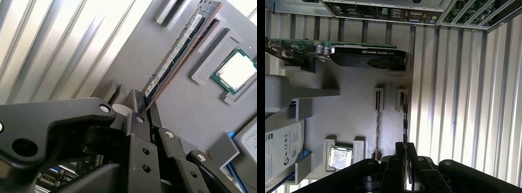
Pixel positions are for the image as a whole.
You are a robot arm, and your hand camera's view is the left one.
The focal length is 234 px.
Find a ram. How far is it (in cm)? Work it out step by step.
Location: (181, 50)
Endpoints: (145, 106), (213, 1)
Apparent span = sqrt((213 - 145)^2 + (106 - 1)^2) = 125 px
Physical span: about 6.8 cm
Distance = focal length * physical span / apparent span = 234 * 6.8 / 125 = 12.7 cm
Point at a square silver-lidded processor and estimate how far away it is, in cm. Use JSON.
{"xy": [238, 70], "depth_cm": 23.4}
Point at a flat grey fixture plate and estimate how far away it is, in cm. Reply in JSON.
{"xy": [191, 115], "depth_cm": 27.3}
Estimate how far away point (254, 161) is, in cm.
24.3
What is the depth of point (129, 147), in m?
0.092
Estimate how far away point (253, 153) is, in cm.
24.7
